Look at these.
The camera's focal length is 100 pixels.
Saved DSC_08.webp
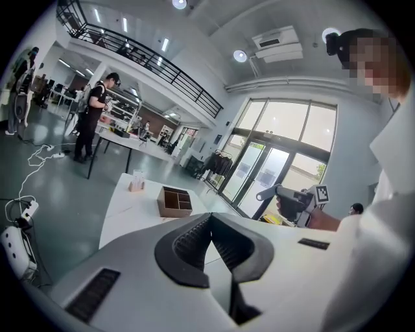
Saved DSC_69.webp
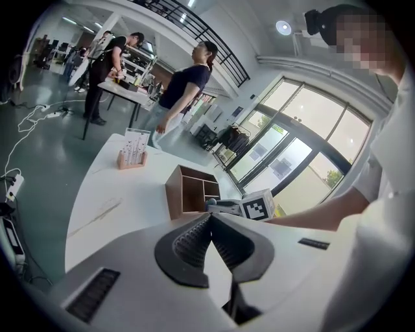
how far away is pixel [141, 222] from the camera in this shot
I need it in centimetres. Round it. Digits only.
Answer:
22
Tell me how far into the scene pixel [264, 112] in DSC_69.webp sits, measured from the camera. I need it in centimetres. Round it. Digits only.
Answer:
299
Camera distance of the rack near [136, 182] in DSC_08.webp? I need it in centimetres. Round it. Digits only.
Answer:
55
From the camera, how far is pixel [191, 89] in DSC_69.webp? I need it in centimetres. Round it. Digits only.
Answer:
66
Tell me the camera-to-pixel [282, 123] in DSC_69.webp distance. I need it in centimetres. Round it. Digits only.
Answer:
251
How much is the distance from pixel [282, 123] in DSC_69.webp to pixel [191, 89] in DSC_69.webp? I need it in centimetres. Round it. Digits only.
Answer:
315
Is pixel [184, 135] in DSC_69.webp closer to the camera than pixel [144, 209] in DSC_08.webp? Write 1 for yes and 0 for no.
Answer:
0
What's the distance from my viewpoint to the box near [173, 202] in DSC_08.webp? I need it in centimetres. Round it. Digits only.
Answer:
62
